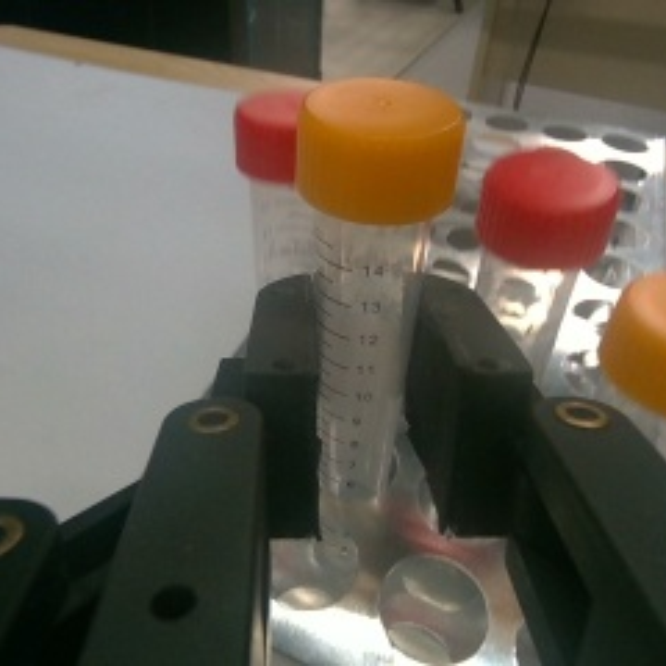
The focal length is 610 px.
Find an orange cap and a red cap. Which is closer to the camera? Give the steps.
Orange cap: pixel (381, 129), depth ≈ 6.1 cm
Red cap: pixel (550, 192), depth ≈ 9.1 cm
Compare the depths: 6.1 < 9.1
Closer to the camera: orange cap
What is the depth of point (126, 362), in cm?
24.7
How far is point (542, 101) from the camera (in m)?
2.07
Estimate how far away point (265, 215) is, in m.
0.10
